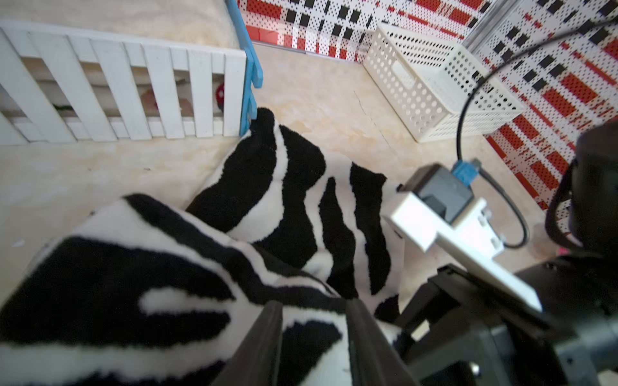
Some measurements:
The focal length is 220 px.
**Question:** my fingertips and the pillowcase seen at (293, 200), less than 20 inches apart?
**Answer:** yes

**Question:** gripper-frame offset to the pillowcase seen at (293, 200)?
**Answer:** left 0.8 inches, down 1.3 inches, forward 6.1 inches

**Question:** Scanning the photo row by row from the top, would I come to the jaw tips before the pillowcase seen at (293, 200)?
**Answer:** no

